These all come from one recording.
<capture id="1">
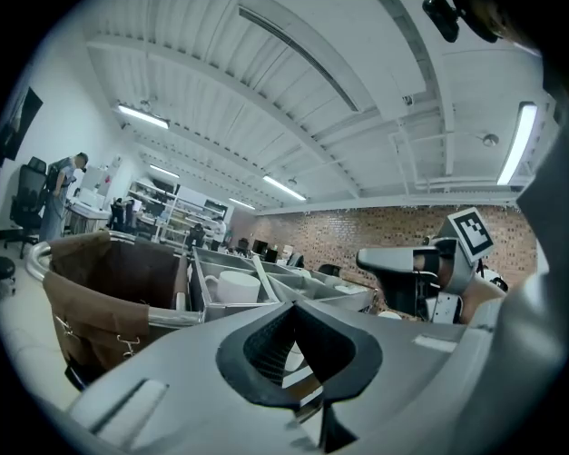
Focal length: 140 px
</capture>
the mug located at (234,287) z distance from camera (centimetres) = 22
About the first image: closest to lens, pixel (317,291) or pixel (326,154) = pixel (317,291)
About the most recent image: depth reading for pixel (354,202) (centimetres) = 284
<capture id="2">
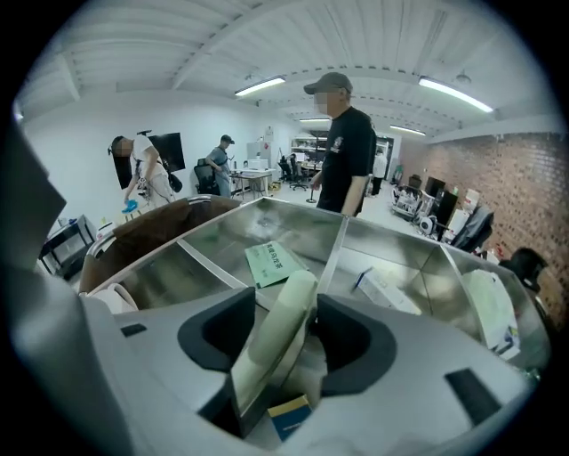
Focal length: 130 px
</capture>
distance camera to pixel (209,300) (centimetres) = 6
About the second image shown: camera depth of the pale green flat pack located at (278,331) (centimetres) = 9
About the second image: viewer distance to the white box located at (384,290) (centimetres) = 16
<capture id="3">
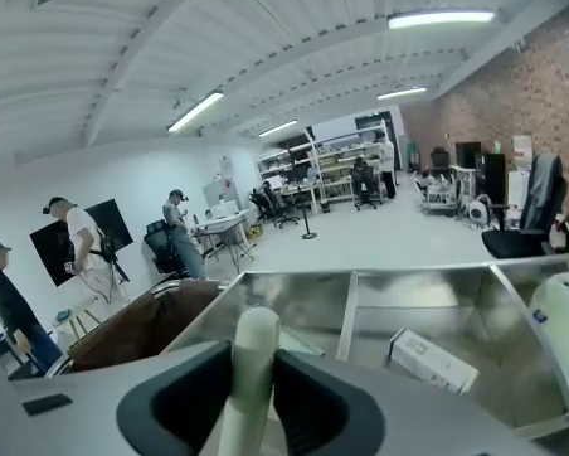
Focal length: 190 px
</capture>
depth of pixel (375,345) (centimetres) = 23
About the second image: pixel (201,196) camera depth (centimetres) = 44
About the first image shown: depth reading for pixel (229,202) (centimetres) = 480
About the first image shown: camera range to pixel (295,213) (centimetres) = 438
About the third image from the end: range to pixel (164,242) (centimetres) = 378
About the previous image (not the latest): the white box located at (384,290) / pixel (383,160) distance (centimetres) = 449
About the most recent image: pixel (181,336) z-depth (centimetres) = 21
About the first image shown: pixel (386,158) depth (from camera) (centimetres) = 171
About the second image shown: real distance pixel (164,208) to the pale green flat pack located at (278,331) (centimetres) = 50
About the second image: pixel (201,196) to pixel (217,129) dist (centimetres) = 340
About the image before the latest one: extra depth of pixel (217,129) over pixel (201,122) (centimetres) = 36
